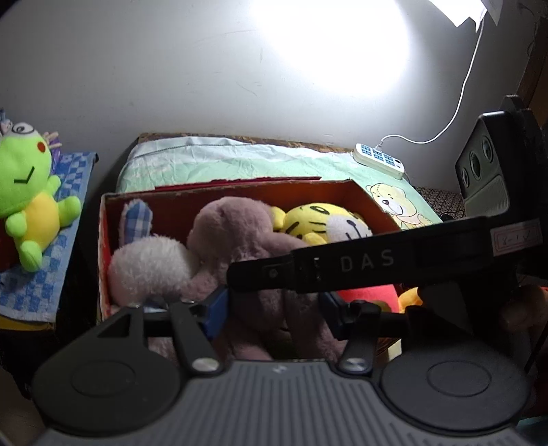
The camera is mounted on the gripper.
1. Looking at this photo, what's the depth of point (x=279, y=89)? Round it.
60 cm.
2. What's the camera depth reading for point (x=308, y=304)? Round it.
15 cm.
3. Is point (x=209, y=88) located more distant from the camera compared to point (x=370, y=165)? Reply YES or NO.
NO.
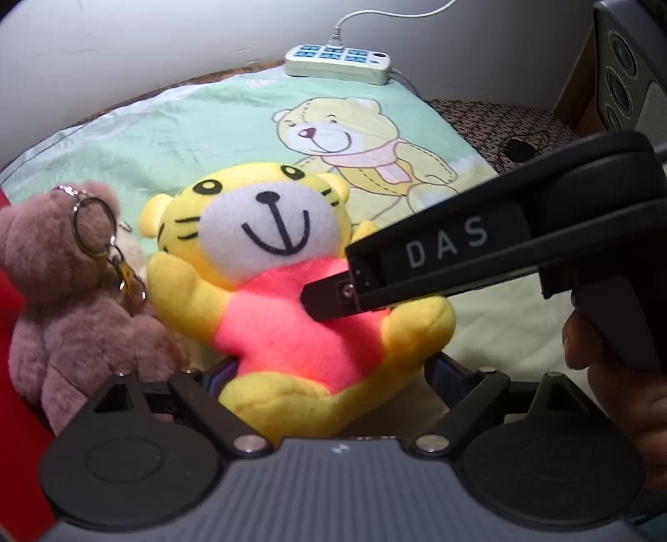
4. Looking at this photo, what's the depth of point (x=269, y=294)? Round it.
13 cm.
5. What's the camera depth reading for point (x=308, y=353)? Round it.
12 cm.
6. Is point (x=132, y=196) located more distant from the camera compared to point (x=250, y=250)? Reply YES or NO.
YES.
